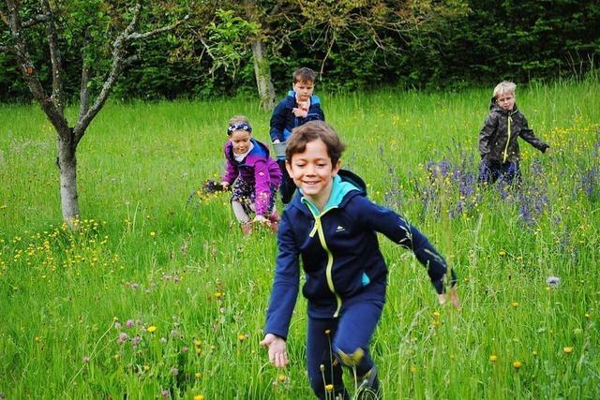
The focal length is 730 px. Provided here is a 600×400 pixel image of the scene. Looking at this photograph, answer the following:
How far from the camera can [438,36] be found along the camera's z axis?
64.3 feet

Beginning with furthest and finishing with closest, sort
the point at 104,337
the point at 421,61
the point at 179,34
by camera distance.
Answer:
the point at 421,61 > the point at 179,34 > the point at 104,337

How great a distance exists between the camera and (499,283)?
437 cm

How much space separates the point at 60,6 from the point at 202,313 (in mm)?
3829

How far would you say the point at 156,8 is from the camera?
6.92 meters

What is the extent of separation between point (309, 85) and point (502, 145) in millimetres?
2026

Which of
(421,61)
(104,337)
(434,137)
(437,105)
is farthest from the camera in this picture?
(421,61)

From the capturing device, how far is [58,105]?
707 centimetres

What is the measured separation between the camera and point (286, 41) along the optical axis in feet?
53.5

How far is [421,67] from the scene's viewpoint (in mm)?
19469

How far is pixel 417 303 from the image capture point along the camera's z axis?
4348 millimetres

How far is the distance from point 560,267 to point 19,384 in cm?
323

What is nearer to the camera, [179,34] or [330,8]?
[179,34]

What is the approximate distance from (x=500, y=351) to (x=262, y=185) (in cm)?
356

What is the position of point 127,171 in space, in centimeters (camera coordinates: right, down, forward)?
(-239, -39, 1017)

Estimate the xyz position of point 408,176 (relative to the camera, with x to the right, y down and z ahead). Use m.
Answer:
(1.09, -0.24, 7.38)

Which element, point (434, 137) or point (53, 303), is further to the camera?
point (434, 137)

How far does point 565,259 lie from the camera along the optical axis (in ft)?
15.6

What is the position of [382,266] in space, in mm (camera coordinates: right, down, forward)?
(360, 292, 3215)

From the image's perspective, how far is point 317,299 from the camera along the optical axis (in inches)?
127

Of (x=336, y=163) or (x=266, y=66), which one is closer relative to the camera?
(x=336, y=163)

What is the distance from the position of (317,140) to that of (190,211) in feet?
15.1

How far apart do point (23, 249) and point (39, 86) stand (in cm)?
150
